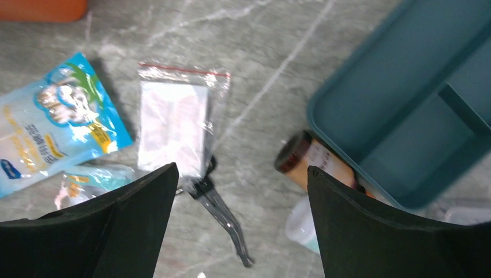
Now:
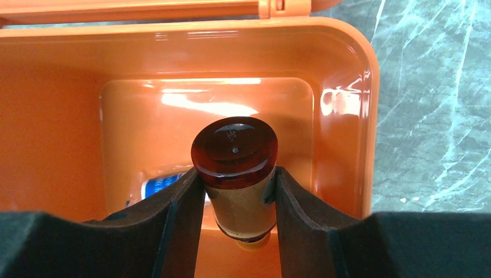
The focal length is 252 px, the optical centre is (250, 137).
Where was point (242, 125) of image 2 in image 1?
out of view
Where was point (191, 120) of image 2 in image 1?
out of view
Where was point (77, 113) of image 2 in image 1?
out of view
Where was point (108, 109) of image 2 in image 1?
out of view
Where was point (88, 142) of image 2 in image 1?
out of view
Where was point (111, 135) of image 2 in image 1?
out of view
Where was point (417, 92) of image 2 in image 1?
out of view
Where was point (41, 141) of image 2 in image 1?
out of view
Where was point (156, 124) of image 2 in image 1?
out of view
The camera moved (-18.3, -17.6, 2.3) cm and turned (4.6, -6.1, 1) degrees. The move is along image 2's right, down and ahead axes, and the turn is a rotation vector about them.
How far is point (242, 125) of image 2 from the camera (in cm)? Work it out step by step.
In image 1: out of view, so can't triangulate
Depth ≈ 13.9 cm
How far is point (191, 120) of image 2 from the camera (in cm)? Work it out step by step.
In image 1: out of view, so can't triangulate
Depth ≈ 23.2 cm
